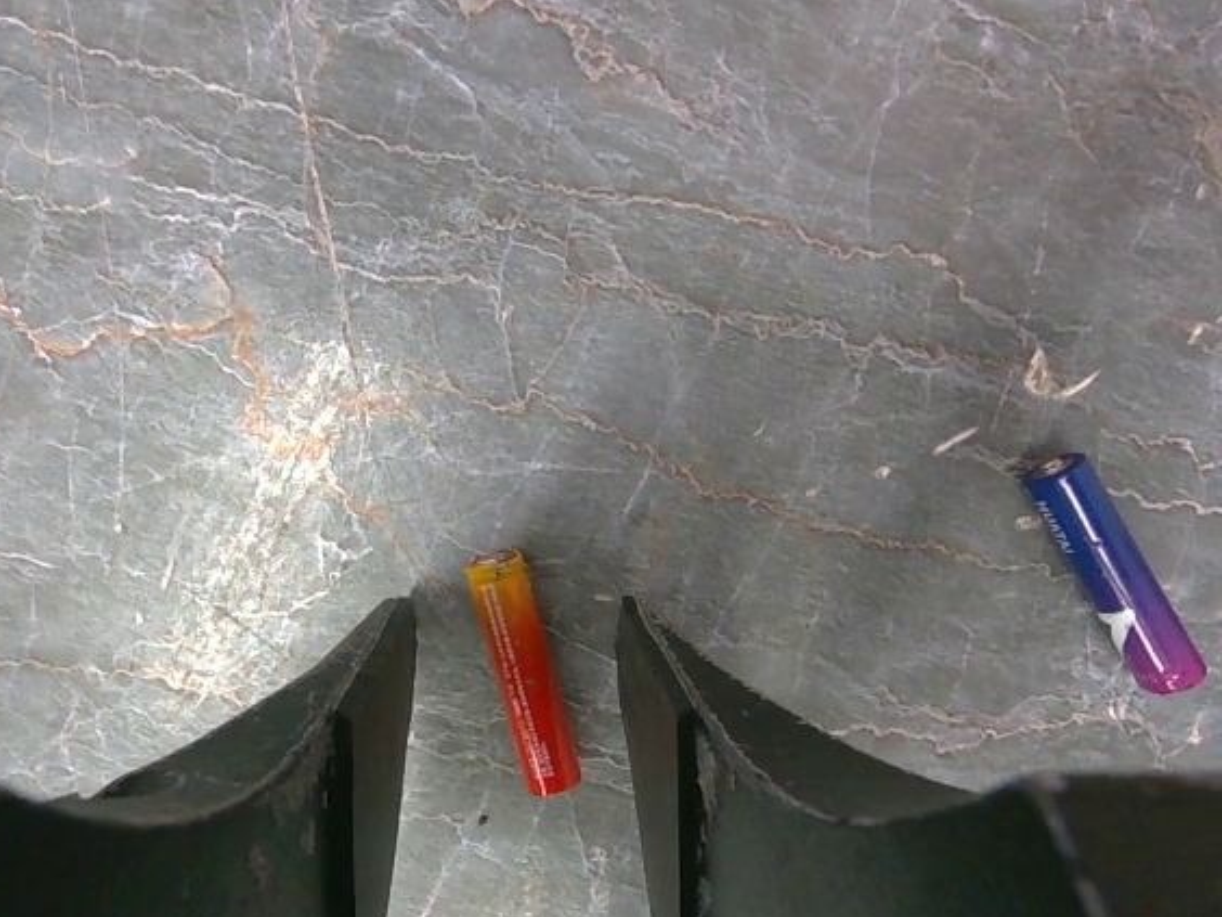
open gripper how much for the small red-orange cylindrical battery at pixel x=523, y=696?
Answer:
1.1 centimeters
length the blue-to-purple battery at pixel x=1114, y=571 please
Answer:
4.4 centimeters
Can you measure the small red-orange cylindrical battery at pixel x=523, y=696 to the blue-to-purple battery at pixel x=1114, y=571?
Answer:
10.0 centimeters
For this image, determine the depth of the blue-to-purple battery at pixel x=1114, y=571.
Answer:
13.8 centimeters
